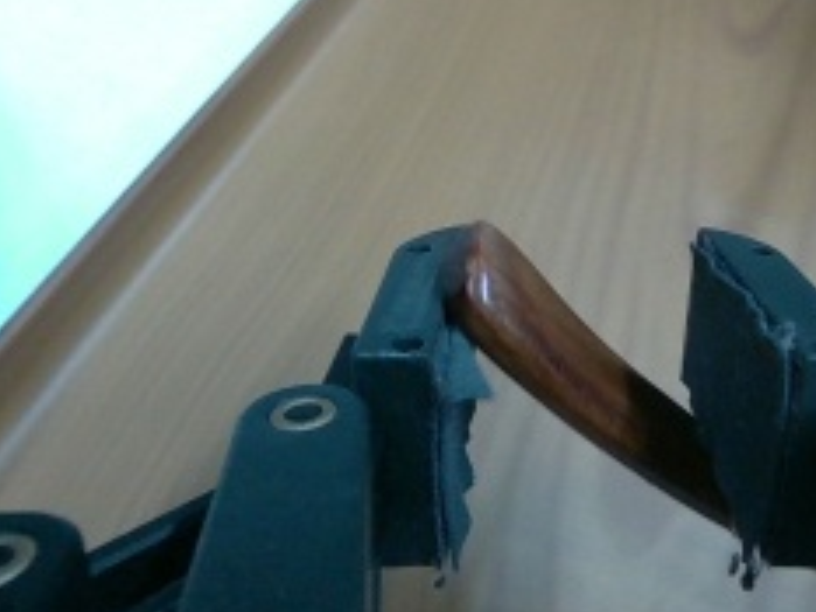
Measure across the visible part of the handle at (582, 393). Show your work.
Actual span ≈ 1.0 cm
Opposite edges: (561, 415), (618, 357)
Span in pixels = √((618 − 561)² + (415 − 357)²) = 81 px
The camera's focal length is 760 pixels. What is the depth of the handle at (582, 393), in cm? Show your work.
Distance = focal length × actual span ÷ span in pixels = 760 × 1.0 ÷ 81 = 9.4 cm
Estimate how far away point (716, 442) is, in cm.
9.3
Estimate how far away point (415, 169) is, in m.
0.190
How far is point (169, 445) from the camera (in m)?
0.136
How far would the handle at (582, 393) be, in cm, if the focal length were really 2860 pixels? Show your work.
Distance = focal length × actual span ÷ span in pixels = 2860 × 1.0 ÷ 81 = 35.3 cm
